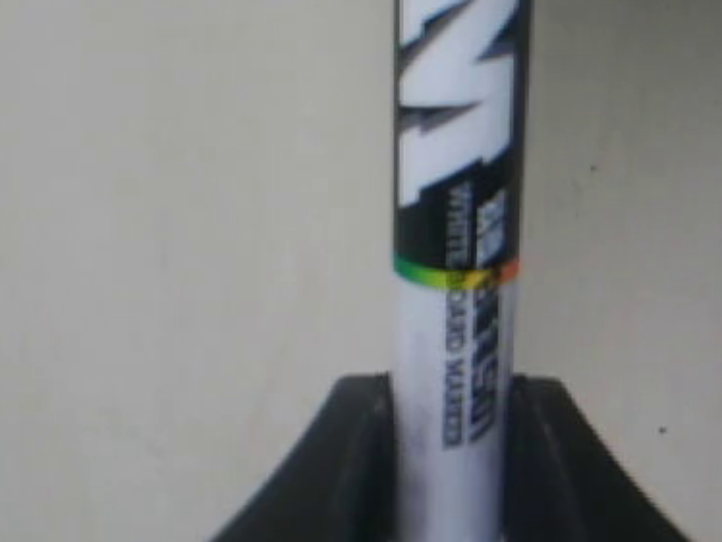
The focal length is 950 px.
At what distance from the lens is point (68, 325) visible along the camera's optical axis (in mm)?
201

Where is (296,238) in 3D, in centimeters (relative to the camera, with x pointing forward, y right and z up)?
(17.1, -1.1, 0.6)

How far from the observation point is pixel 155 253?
0.18 m

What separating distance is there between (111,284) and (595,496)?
0.13 meters

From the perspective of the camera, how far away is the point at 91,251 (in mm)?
188

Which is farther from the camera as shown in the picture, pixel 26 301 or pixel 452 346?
pixel 26 301

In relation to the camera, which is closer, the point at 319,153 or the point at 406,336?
the point at 406,336

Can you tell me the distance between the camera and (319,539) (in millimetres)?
82

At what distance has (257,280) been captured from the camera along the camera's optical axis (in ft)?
0.59

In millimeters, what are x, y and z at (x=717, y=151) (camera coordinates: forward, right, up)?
(138, 53, 18)

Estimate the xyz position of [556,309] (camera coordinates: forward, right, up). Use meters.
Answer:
(0.161, 0.034, -0.007)

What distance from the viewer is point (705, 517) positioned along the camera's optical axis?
0.18 metres

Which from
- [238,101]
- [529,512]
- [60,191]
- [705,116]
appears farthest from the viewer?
[60,191]

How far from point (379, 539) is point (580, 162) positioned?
71mm

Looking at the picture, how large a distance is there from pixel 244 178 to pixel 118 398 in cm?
6.5

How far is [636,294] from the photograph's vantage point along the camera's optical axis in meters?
0.15

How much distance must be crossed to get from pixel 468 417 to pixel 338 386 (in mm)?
20

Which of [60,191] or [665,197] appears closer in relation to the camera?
[665,197]

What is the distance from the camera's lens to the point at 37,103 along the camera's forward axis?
17.3 cm

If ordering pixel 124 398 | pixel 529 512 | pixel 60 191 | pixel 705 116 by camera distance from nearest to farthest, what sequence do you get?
pixel 529 512 < pixel 705 116 < pixel 60 191 < pixel 124 398

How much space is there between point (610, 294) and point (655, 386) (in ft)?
0.07

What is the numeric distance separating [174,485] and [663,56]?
14.2 centimetres

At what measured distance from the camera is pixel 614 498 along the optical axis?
0.288 feet
